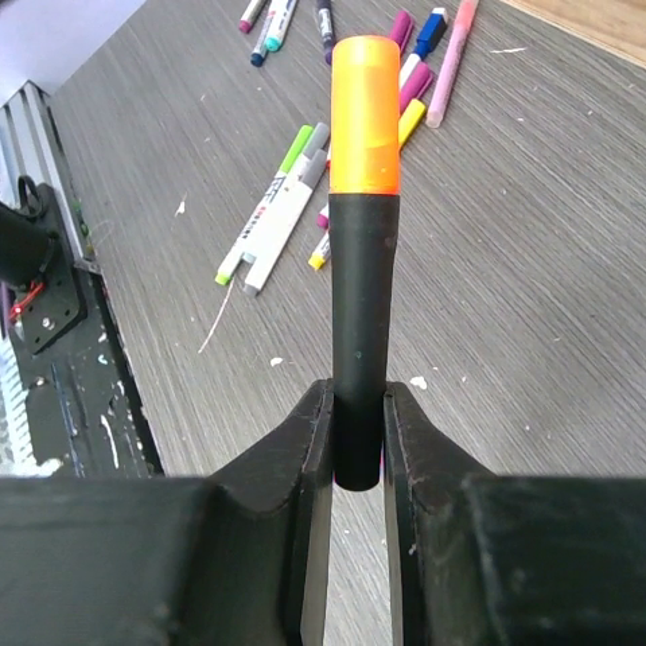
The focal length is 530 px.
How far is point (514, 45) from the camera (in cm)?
36.5
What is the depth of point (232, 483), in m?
0.08
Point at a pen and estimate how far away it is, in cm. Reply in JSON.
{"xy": [432, 121], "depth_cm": 36.7}
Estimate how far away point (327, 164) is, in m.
0.40
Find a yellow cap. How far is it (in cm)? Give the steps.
Location: (366, 61)
Edges: (364, 192), (366, 36)
Span in the image = √((366 - 364)² + (192 - 36)²) = 156 px
Actual span ≈ 3.2 cm
Distance from the camera = focal length × actual span / span in the image = 530 × 3.2 / 156 = 10.9 cm
